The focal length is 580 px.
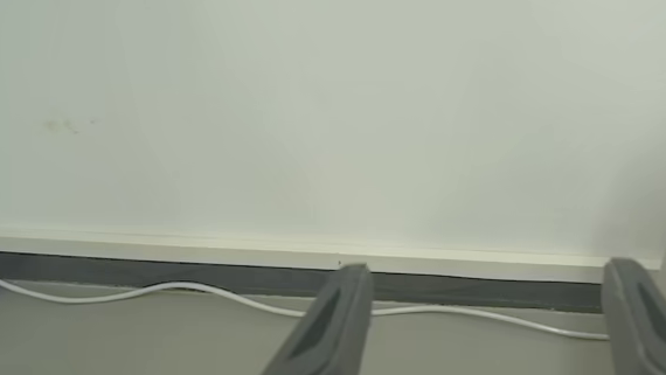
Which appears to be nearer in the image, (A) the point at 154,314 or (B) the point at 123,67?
(B) the point at 123,67

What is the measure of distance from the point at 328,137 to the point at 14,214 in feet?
1.38

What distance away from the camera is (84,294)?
2.518 feet

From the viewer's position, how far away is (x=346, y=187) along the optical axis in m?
0.59

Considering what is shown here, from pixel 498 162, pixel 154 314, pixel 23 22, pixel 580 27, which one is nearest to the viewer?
pixel 580 27

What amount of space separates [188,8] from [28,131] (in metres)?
0.26

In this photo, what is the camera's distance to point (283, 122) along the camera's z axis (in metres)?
0.57

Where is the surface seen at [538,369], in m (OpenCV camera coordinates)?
(0.197, 0.180, 0.531)

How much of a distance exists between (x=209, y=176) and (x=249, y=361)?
0.19 meters

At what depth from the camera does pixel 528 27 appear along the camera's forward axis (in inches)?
17.18

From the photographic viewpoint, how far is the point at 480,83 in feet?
1.57

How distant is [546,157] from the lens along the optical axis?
49.7 cm

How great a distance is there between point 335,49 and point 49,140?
34.0cm

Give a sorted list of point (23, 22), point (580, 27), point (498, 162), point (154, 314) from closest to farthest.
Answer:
point (580, 27) → point (498, 162) → point (23, 22) → point (154, 314)

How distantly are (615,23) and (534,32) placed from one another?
62 mm

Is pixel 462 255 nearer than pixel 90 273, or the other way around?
pixel 462 255

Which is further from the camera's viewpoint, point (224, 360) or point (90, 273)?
point (90, 273)

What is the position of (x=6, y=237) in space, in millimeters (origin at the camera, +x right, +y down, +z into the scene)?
(-378, 62, 784)

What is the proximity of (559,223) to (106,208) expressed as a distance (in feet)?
1.62

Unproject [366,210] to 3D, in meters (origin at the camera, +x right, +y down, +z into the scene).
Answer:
(0.033, 0.024, 0.600)

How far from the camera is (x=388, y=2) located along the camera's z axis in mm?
465

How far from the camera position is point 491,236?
570 millimetres

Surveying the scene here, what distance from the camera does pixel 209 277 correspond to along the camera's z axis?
715 mm
